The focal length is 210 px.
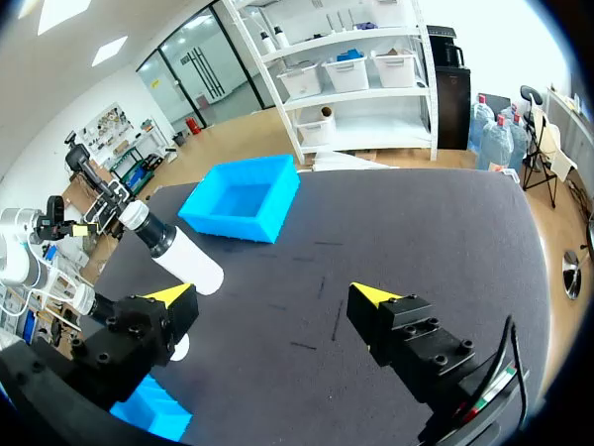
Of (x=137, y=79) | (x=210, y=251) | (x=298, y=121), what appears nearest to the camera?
(x=210, y=251)

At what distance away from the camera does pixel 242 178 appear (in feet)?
1.63

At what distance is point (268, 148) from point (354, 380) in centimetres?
241.2

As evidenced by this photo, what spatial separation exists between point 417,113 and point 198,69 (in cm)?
376.5

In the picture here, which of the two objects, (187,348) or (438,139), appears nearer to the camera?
(187,348)

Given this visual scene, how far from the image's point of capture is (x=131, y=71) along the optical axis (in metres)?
2.61

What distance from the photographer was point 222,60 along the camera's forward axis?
268.8cm

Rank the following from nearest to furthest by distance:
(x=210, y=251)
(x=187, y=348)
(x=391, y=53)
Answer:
(x=187, y=348) < (x=210, y=251) < (x=391, y=53)

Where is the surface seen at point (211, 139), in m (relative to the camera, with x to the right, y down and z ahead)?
(-1.557, -1.536, 3.400)

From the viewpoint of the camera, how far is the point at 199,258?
303 millimetres

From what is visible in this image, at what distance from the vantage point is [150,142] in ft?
11.77

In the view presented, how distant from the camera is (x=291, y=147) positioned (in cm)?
209.8

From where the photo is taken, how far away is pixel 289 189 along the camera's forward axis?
401 mm

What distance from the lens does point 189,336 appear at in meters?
0.29

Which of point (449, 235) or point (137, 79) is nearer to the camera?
point (449, 235)

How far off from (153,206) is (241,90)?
11.473ft

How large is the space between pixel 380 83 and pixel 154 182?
149.66 inches

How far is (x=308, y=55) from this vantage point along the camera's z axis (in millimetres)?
1191

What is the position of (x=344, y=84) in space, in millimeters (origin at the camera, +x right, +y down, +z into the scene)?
(309, -851, 1075)

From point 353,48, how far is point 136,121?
15.025ft

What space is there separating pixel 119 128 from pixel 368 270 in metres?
4.98

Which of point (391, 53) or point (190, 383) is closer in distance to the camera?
point (190, 383)

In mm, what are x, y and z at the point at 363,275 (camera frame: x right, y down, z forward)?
(94, 73, 278)
